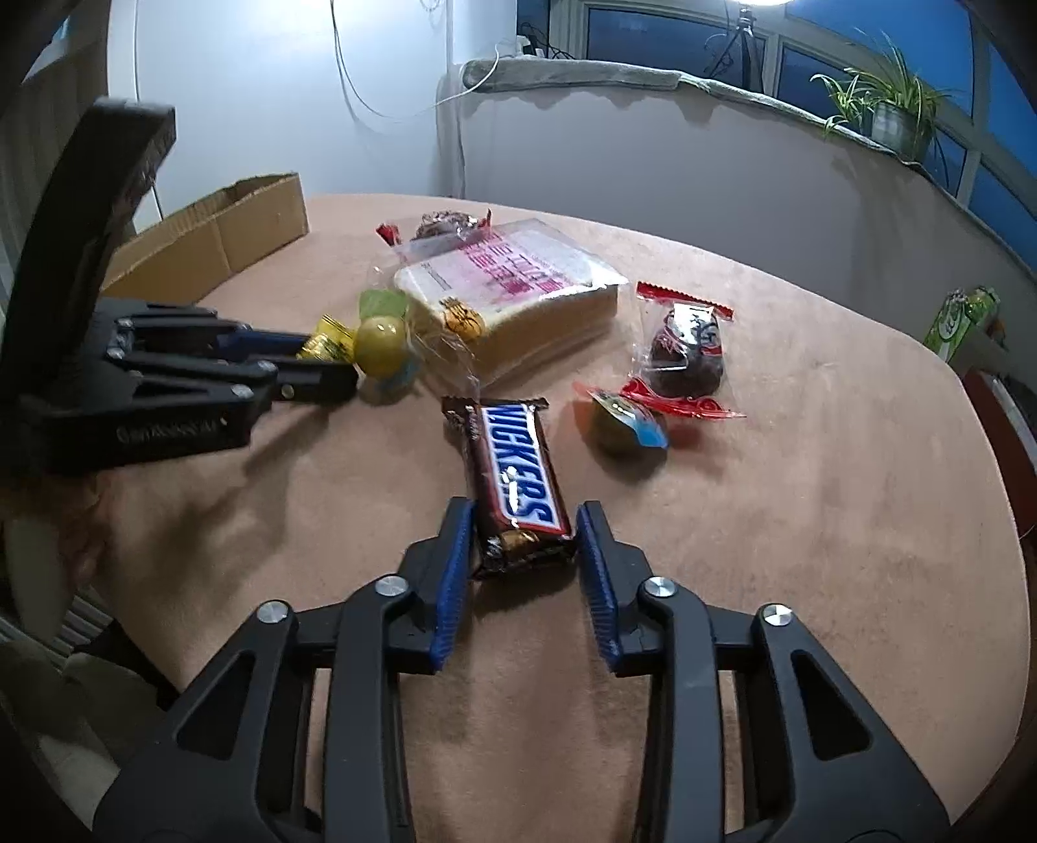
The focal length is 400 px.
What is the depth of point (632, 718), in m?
0.084
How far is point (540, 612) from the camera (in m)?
0.108
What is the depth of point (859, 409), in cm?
17.2
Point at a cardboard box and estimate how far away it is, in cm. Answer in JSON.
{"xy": [275, 218], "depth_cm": 28.2}
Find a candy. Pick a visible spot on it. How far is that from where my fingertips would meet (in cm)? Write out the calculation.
Where the fingertips would meet: pixel (524, 520), depth ≈ 12.9 cm
Candy: pixel (524, 528), depth ≈ 10.7 cm
Ahead = object depth − fingertip depth = 10.7 − 12.9 = -2.2 cm
Right of the fingertips ≈ 0.0 cm
Down from the fingertips ≈ -0.4 cm
Distance = √(ahead² + right² + down²) = √((-2.2)² + 0.0² + (-0.4)²) = 2.2 cm
